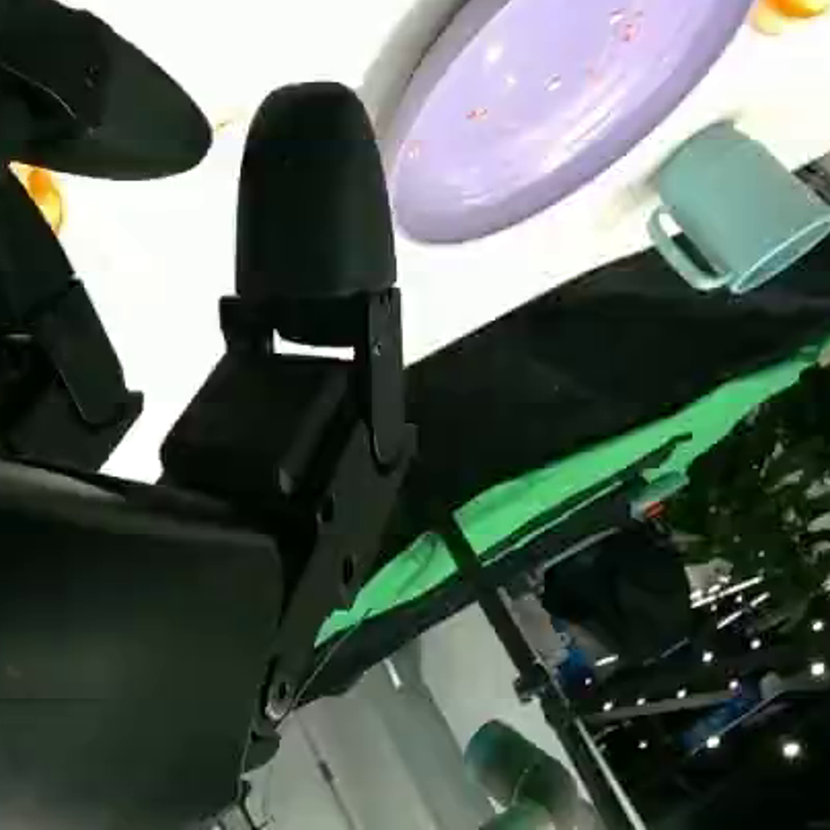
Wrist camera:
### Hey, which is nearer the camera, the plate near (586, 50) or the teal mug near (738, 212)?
The plate

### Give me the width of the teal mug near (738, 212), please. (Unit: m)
About 0.115m

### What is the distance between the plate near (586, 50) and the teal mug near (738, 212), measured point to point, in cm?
About 21.5cm

